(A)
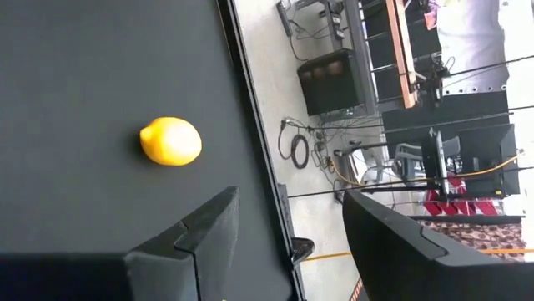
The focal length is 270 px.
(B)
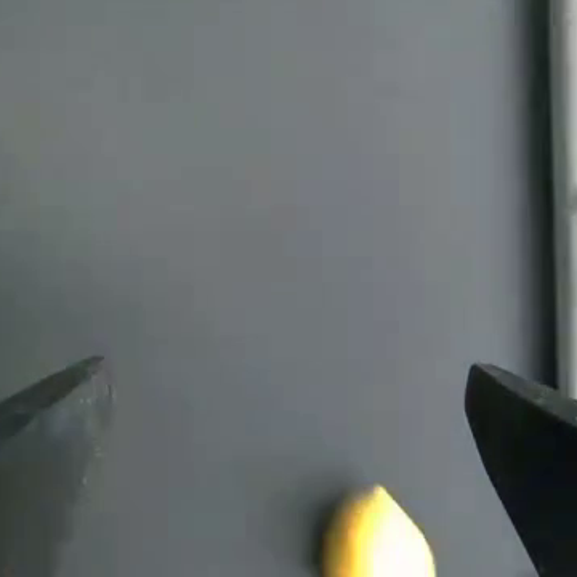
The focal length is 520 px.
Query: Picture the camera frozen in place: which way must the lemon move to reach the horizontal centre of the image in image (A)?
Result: Right
